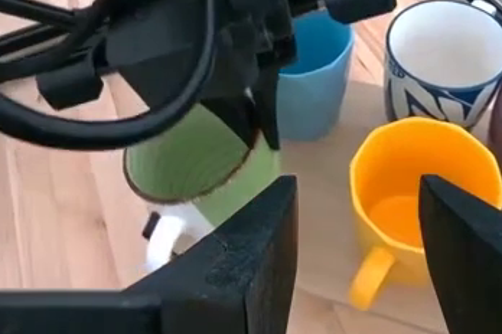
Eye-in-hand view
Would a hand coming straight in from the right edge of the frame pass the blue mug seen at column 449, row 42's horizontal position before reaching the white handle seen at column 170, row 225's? yes
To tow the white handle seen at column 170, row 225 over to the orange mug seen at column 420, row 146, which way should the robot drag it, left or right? right
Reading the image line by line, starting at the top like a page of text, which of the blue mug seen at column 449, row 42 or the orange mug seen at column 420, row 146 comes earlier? the blue mug
